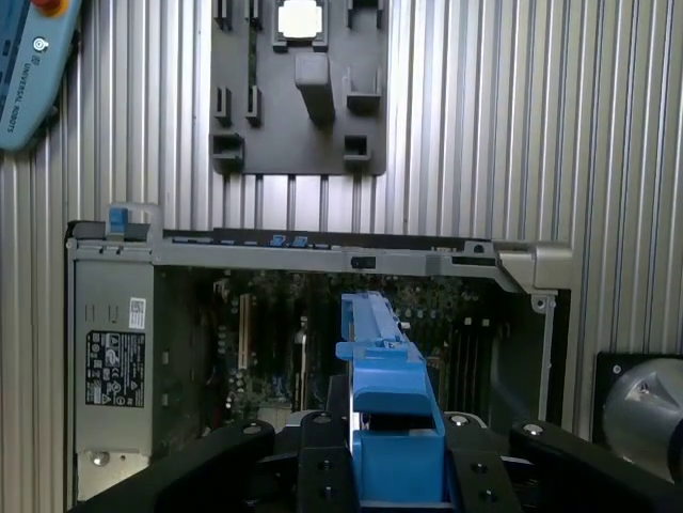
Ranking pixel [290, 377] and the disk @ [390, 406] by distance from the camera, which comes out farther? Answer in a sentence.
Pixel [290, 377] is farther.

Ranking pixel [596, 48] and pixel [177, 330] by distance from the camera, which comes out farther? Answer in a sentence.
Pixel [596, 48] is farther.

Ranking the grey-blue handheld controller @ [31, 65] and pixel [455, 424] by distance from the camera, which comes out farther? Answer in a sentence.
The grey-blue handheld controller @ [31, 65] is farther.

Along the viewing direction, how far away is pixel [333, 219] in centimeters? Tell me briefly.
Maybe 50.8 centimetres.

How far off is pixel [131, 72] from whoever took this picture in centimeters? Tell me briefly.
Depth: 49.9 centimetres.

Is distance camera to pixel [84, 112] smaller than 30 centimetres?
no

